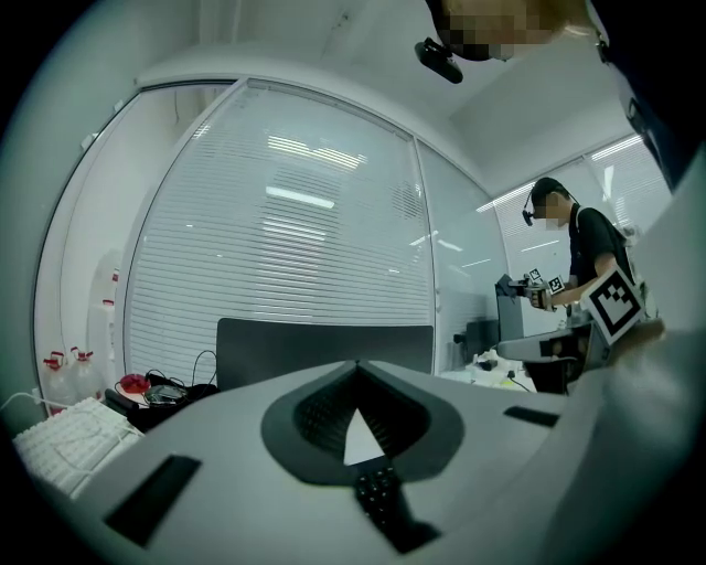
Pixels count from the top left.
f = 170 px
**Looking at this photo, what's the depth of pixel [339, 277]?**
about 0.578 m

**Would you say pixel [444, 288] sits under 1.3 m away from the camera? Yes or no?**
yes

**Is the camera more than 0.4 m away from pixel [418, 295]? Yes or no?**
yes

